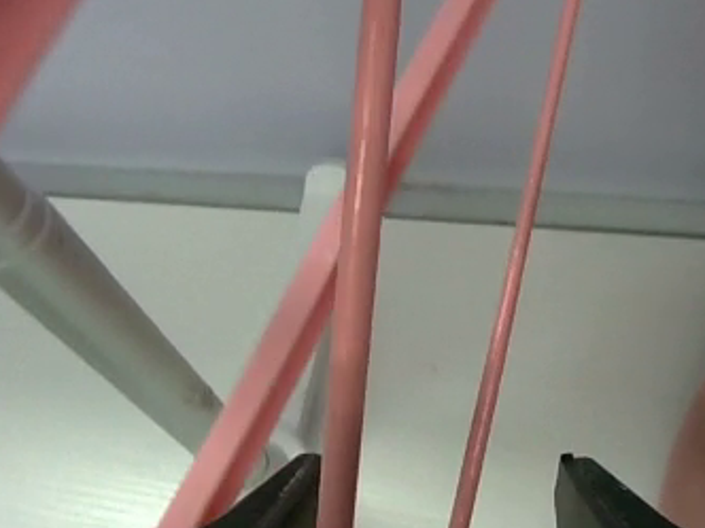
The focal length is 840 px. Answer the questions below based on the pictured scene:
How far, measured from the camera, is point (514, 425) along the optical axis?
0.424 m

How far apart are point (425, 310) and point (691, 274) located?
0.148m

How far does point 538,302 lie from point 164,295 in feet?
0.710

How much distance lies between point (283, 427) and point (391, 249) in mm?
132

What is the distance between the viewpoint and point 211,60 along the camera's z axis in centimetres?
45.6

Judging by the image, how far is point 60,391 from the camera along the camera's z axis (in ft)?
1.589

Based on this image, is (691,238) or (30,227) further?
(691,238)

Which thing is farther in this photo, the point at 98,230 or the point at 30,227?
the point at 98,230

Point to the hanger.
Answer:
[374,170]

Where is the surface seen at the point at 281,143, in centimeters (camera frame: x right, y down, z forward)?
(-4.0, -7.0, 50.6)

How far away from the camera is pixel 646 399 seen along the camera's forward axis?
41.6 centimetres

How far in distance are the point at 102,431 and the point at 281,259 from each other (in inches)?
5.44

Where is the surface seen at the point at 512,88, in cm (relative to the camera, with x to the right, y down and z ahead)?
(8.2, -8.9, 43.1)

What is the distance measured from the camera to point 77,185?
559 mm

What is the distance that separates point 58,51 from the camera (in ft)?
1.564

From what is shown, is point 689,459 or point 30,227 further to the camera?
point 689,459

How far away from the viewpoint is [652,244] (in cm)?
46.1

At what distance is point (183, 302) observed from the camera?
1.636 feet
